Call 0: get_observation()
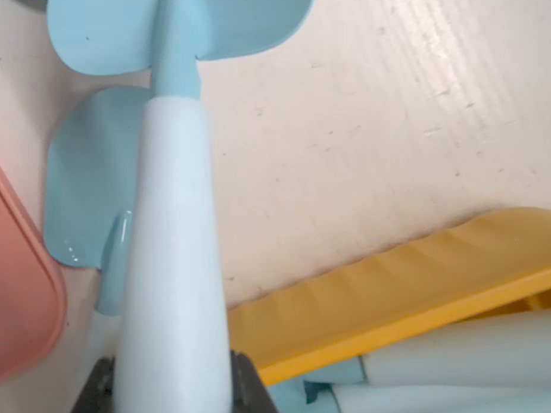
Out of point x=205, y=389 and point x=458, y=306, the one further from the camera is point x=458, y=306.
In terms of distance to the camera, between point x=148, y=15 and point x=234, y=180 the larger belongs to point x=234, y=180.
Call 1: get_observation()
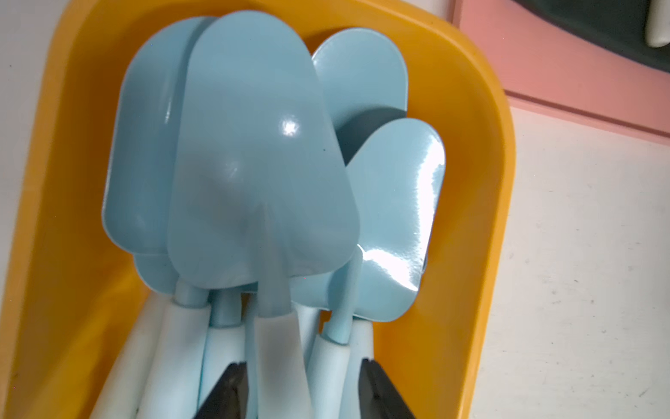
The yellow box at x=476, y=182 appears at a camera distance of 0.131 meters.
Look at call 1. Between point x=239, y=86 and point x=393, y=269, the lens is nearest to point x=239, y=86.
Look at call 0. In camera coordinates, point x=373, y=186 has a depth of 0.201 meters.
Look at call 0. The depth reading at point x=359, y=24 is 0.179 meters.
